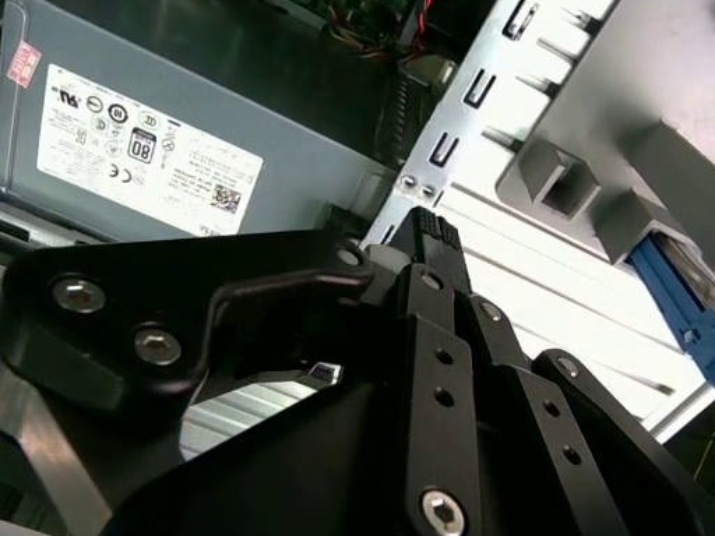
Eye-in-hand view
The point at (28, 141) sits 21cm from the camera.
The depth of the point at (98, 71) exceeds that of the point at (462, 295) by 6cm.
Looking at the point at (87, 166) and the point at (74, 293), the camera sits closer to the point at (74, 293).
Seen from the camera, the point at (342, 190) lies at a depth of 21cm.
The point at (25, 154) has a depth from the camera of 21cm.
